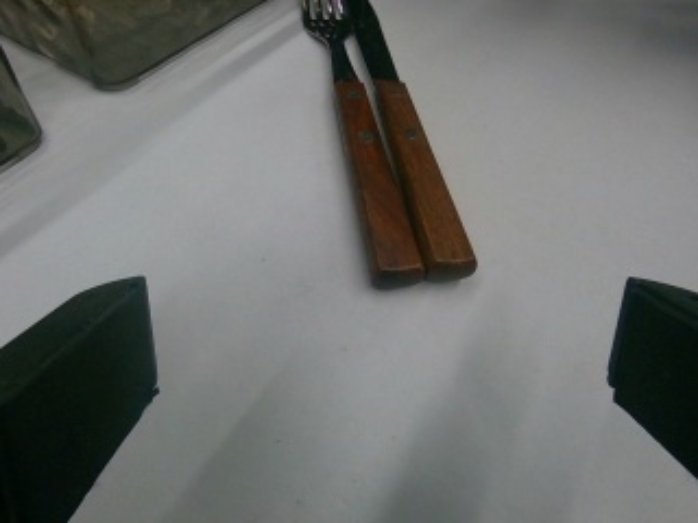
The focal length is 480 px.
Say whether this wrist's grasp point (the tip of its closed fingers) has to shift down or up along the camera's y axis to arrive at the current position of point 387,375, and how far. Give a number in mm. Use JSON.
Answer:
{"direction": "down", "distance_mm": 25}

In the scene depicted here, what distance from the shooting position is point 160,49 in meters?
0.20

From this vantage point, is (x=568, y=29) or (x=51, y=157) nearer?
(x=51, y=157)

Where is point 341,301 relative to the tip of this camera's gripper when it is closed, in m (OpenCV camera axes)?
(-0.009, 0.005, 0.033)

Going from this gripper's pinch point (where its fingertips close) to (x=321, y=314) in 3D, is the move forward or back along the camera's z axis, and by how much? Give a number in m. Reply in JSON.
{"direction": "forward", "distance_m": 0.030}

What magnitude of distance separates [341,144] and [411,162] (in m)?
0.03

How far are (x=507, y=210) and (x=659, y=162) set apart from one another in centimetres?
8.3

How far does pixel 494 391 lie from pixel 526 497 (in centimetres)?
2.8

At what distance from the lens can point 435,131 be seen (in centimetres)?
20.1

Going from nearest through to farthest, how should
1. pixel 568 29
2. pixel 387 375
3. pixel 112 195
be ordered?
pixel 387 375 < pixel 112 195 < pixel 568 29

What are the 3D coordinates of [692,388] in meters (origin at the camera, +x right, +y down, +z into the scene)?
(0.050, 0.019, 0.070)

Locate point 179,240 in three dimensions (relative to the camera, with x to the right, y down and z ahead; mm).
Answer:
(-56, -7, 154)

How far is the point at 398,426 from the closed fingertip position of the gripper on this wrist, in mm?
39

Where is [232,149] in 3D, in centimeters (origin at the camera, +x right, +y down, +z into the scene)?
(-4.5, -4.3, 18.2)

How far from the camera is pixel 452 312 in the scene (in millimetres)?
149

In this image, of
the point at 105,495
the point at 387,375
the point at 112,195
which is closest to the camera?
the point at 105,495

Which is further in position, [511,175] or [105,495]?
[511,175]

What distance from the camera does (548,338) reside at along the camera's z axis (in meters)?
0.15

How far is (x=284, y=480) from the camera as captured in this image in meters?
0.12

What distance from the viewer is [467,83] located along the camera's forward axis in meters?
0.23

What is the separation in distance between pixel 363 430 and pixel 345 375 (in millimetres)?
16

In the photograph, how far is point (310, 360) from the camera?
0.14 metres

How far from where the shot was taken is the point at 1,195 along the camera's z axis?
0.517ft

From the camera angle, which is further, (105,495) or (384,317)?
(384,317)

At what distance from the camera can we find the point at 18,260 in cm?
14.4

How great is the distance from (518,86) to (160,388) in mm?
205

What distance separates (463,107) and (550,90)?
0.05 meters
